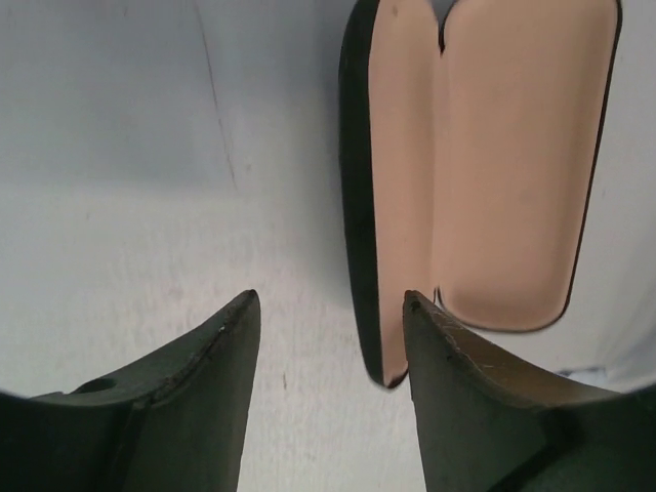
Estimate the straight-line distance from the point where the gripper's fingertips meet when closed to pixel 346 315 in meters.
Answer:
0.072

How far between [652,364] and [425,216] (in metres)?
0.332

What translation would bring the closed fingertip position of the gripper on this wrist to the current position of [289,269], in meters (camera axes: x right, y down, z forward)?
(-0.018, -0.008, 0.045)

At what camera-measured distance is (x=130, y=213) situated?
0.158 m

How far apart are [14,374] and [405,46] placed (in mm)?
188

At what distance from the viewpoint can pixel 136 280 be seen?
17.1cm

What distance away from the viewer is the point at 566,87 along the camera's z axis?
16.8cm

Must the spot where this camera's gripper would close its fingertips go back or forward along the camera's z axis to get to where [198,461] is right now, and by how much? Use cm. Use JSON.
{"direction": "back", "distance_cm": 7.1}

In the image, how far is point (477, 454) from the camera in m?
0.068

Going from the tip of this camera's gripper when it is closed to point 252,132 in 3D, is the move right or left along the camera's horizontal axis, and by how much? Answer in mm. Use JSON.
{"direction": "left", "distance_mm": 28}

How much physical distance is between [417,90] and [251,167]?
6.7cm

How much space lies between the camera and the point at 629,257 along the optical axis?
0.946 ft

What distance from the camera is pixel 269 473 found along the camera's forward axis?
0.841ft

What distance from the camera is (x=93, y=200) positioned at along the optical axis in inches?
5.97

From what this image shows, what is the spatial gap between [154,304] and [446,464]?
13.3 cm

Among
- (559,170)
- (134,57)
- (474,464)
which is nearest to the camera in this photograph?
(474,464)

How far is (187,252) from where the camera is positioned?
173 mm

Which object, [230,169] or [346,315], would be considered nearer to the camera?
[230,169]

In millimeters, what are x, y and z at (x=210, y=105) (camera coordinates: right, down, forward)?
(-40, -48, 151)

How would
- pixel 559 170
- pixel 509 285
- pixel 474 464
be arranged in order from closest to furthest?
pixel 474 464 → pixel 559 170 → pixel 509 285

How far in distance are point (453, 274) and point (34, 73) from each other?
183 mm

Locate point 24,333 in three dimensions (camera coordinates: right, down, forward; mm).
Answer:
(-113, 33, 165)

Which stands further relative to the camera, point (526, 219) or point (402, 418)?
point (402, 418)

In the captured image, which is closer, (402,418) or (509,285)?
(509,285)

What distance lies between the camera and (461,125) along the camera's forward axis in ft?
0.601

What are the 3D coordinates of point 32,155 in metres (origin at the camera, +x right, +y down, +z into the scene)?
(-0.093, -0.029, 0.139)

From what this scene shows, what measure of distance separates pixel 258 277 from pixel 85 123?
8.7 cm
